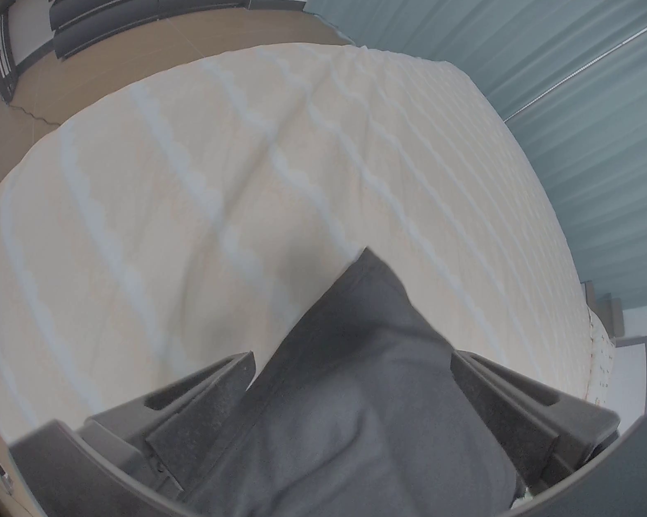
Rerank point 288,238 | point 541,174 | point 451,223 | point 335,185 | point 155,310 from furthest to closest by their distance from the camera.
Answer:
point 541,174, point 451,223, point 335,185, point 288,238, point 155,310

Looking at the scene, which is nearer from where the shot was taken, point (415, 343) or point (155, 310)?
point (155, 310)

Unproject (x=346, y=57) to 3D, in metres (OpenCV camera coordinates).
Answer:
(0.026, -0.318, 0.257)

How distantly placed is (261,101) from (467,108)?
0.580 metres

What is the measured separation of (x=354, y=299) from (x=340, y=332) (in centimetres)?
2.6

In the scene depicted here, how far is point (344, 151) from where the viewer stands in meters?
0.201

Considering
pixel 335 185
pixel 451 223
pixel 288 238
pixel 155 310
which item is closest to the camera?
pixel 155 310

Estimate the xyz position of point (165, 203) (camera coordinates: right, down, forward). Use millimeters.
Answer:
(-111, -37, 130)

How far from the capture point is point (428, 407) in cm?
15.2

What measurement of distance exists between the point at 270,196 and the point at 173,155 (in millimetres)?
84

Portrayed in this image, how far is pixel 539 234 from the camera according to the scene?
41.6 cm

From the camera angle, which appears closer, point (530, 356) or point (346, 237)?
point (346, 237)

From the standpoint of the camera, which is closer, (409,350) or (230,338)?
(230,338)

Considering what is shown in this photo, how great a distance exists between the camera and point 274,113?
0.180 metres

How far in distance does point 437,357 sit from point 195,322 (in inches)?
7.65

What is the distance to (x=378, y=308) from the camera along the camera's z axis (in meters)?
0.163

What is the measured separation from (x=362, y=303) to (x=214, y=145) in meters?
0.171

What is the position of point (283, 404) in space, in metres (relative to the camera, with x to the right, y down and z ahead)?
(-0.027, 0.092, 0.120)

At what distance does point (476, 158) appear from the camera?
34.0 centimetres

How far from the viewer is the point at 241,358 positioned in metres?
0.087

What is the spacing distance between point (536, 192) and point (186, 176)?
0.972 meters

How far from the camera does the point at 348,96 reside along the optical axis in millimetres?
230

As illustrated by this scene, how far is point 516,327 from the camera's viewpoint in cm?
25.7
